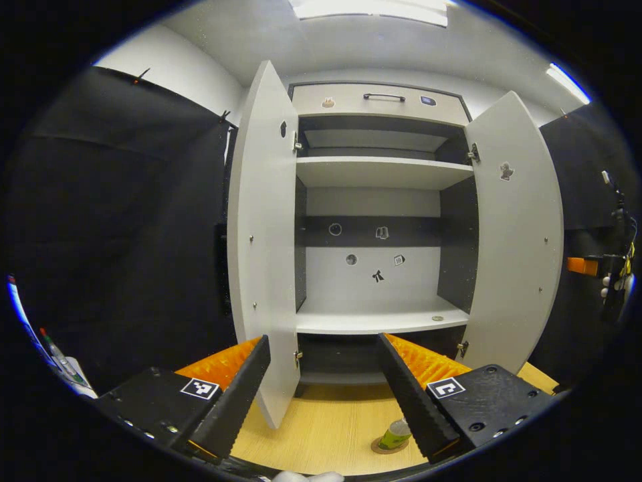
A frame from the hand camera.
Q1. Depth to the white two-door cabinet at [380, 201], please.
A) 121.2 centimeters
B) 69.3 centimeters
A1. B) 69.3 centimeters

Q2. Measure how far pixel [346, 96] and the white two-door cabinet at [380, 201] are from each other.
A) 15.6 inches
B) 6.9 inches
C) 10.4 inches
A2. A) 15.6 inches

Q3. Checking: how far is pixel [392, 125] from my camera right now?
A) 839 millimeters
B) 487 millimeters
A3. B) 487 millimeters

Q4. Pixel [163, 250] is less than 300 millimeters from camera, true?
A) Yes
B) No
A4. B) No

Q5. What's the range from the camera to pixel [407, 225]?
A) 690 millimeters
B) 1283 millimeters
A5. A) 690 millimeters

